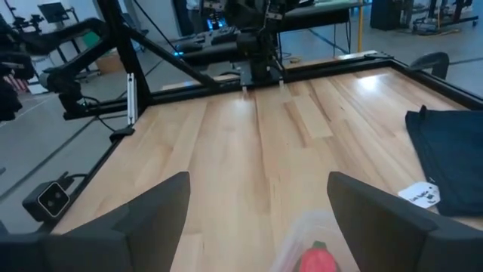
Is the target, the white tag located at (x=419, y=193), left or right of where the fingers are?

right

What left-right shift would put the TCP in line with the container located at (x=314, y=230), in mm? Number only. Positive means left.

-64

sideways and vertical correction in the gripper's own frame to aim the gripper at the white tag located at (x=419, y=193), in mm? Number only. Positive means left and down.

-216, 117

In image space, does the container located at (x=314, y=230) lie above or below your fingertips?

below

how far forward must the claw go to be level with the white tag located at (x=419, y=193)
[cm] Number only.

16.5

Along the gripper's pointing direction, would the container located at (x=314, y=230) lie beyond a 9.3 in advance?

no

